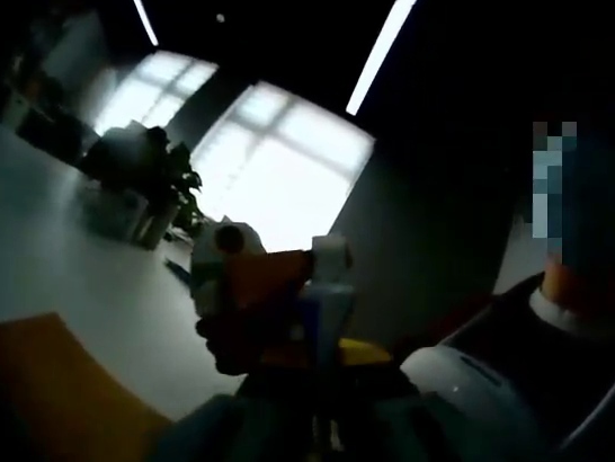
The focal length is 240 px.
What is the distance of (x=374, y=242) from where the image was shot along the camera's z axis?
96.42 inches

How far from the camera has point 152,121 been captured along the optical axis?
8.552ft

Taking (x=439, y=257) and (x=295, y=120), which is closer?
(x=439, y=257)

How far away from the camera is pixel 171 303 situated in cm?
42.6

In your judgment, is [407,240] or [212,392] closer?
[212,392]

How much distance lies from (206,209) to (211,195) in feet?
0.537

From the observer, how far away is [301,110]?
282.5cm

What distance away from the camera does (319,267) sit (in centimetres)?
14.4

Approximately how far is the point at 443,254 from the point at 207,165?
9.619 ft

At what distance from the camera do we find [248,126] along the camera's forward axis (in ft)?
8.942

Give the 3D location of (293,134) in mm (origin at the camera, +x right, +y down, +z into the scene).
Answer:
(-189, -1189, 2760)

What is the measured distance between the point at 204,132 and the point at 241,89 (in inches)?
32.16

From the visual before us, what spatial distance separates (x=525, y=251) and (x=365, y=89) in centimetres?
242.9

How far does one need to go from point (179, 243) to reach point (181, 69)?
3.495 meters

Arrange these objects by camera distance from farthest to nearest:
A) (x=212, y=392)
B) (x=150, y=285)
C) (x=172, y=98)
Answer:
(x=172, y=98) → (x=150, y=285) → (x=212, y=392)

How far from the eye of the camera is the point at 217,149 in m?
2.647

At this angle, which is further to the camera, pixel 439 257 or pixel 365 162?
pixel 365 162

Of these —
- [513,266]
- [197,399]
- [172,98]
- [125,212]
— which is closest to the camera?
[197,399]

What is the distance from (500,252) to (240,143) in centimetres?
356.2

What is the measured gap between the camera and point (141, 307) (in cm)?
32.3

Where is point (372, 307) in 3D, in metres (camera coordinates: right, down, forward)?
(0.663, 0.788, 2.300)

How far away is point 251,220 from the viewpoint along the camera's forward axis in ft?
8.443

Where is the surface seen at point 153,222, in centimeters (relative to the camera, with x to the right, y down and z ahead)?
(-51.3, -3.1, 66.7)
